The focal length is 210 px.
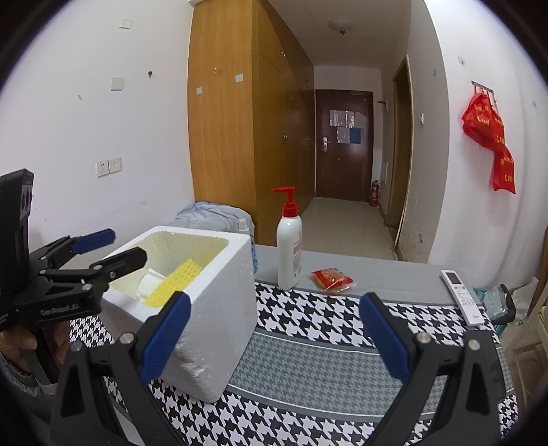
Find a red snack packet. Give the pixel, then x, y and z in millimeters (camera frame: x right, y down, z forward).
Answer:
(330,279), at (111, 92, 399)

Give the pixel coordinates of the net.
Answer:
(174, 283)

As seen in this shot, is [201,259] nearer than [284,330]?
Yes

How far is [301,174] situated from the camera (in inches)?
108.89

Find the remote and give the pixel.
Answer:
[462, 296]

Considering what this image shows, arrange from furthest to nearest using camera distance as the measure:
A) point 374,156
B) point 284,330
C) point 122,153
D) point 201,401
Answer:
point 374,156, point 122,153, point 284,330, point 201,401

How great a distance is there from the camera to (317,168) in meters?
3.668

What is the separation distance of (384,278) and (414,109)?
1.797 m

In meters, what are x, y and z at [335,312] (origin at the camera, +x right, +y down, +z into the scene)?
(0.109, 0.140, 0.347)

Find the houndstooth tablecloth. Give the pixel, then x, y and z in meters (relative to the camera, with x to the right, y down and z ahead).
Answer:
(325, 343), at (0.080, 0.170, 0.287)

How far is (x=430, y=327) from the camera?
0.271 meters

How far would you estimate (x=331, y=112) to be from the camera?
3.162m

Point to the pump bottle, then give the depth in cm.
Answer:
(289, 244), 36.9 cm

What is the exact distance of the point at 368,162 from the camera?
329.8 centimetres

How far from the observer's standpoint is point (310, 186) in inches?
134.67

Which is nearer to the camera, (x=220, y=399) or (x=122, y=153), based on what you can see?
(x=220, y=399)

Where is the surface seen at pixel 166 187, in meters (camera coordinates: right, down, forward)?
(-0.793, -0.334, 1.371)

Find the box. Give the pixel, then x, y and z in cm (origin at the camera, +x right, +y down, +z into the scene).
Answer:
[219,308], at (-5.6, 7.6, 19.8)

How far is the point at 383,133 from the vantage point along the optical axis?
9.749ft

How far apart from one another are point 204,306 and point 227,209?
138.7 cm

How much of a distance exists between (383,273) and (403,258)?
5.048ft

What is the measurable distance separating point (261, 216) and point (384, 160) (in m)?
2.486

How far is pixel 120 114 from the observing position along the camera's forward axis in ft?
2.794
